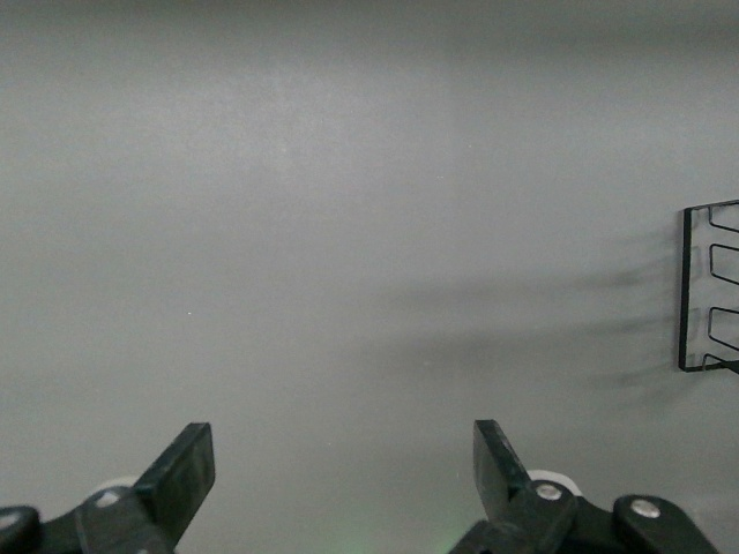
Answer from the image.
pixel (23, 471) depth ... 652 mm.
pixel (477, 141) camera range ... 558 mm.
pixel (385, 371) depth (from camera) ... 623 mm.
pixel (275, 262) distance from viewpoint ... 590 mm.
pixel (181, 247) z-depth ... 585 mm.
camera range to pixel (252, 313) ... 604 mm.
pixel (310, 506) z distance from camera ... 668 mm.
